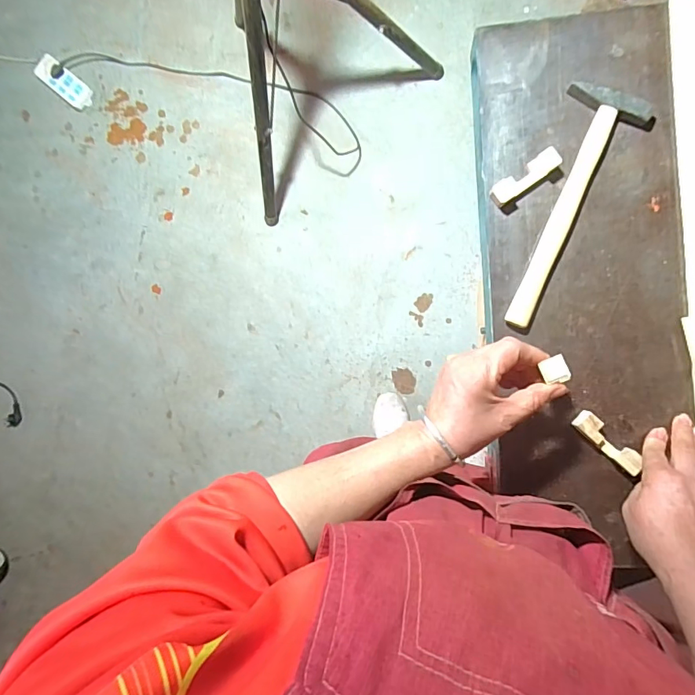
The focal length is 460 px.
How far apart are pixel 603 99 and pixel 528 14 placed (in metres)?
1.03

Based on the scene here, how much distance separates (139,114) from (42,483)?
116.2cm

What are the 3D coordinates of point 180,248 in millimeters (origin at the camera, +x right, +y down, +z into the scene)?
(-502, -299, 1386)

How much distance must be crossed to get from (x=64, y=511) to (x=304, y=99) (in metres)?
1.44

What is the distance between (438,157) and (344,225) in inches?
12.52

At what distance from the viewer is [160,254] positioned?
1399mm

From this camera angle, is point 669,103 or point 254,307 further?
point 254,307

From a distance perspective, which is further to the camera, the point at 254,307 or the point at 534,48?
the point at 254,307

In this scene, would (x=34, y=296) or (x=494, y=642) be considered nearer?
(x=494, y=642)

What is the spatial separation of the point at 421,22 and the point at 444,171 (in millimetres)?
428

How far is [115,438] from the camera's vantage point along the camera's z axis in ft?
4.66

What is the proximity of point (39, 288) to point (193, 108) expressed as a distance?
0.72 metres

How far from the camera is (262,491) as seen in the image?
36.8 centimetres

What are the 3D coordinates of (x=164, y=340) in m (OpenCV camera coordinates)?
(-0.556, -0.020, 1.398)

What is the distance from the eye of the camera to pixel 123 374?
1410 mm

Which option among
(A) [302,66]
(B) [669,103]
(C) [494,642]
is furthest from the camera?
(A) [302,66]

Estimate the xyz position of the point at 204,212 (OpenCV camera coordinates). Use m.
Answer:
(-0.424, -0.400, 1.371)

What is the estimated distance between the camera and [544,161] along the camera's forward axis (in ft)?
1.69

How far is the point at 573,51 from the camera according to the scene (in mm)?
524

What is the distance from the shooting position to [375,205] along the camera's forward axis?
132.5cm

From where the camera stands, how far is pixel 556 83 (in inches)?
20.74

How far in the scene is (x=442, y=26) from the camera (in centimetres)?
128.8

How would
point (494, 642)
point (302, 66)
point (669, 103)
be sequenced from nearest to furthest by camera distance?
point (494, 642) → point (669, 103) → point (302, 66)
